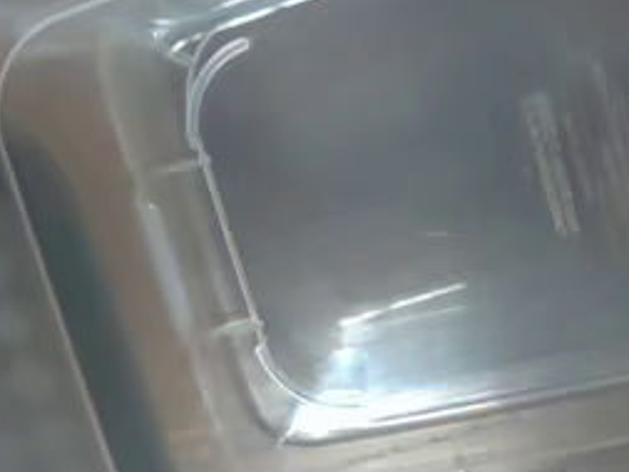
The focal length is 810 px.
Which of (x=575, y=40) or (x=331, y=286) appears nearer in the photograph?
(x=575, y=40)

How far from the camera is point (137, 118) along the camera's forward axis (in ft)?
0.706

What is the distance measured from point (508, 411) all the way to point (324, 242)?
0.065 metres

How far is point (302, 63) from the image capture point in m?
0.203

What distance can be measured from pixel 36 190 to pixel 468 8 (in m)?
0.128

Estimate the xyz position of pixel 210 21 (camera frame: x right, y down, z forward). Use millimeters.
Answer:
(-27, -55, 204)

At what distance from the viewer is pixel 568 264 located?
0.663 feet

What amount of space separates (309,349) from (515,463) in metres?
0.062

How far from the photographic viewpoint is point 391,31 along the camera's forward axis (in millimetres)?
196

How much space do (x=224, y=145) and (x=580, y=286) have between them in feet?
0.321

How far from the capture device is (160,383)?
23.4 centimetres

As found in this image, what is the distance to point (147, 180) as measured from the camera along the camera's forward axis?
0.219 metres

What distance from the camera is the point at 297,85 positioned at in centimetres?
20.5

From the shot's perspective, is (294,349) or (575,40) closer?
(575,40)

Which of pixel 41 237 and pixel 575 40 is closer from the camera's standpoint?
pixel 575 40

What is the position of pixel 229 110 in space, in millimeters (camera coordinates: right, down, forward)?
(-22, -33, 210)

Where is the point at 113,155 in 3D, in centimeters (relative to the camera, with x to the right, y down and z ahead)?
(-5.5, -2.2, 21.9)

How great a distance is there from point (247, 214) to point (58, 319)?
6.6cm

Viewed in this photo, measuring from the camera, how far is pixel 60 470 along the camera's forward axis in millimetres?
247

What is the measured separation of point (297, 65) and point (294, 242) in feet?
0.153

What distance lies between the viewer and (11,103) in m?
0.221
